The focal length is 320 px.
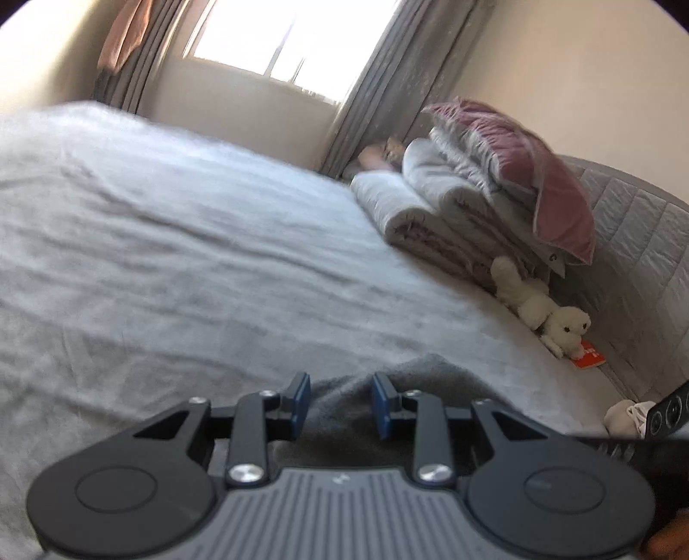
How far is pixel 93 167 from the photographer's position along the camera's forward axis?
1.384ft

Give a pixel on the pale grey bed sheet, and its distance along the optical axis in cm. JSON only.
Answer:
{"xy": [180, 241], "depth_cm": 34.2}

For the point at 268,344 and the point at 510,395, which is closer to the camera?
the point at 268,344

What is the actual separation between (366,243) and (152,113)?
7.231 feet

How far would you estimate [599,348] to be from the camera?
2.294 ft

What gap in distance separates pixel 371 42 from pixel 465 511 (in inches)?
108.98

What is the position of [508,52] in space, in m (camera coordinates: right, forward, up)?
(1.149, 1.462, 1.711)

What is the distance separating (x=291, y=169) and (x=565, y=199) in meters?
1.010

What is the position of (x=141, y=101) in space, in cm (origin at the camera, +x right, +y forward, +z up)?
(-141.8, 162.4, 144.1)

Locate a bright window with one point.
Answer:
(283,39)

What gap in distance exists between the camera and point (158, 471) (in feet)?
0.177

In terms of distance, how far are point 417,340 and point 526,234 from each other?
1.736ft

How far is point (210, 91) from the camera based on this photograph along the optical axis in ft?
5.947

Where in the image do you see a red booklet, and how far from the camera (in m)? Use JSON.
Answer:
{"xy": [588, 357], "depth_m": 0.646}

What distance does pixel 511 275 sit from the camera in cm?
70.9

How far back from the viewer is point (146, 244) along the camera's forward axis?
0.304 meters

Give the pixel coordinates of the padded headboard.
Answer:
[637, 241]

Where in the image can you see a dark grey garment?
(414, 379)

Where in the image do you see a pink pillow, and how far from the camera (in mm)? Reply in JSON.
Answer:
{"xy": [518, 157], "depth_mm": 585}

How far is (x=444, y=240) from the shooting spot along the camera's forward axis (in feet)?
2.559

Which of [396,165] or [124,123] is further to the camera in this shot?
[396,165]

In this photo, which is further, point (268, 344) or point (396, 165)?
point (396, 165)

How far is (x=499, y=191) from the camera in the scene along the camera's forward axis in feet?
2.203
